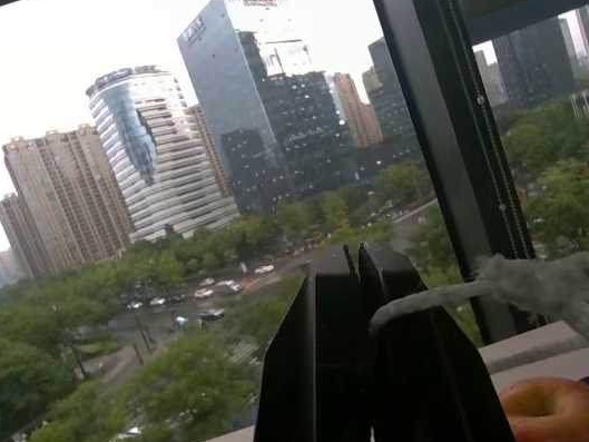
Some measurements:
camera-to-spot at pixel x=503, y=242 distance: 826 mm
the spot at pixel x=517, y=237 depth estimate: 824 mm
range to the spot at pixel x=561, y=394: 239 mm
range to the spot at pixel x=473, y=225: 872 mm
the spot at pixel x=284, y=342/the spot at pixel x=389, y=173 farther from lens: The spot at pixel x=389, y=173
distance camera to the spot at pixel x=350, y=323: 68 mm
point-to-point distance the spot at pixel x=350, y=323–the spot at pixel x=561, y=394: 238 mm
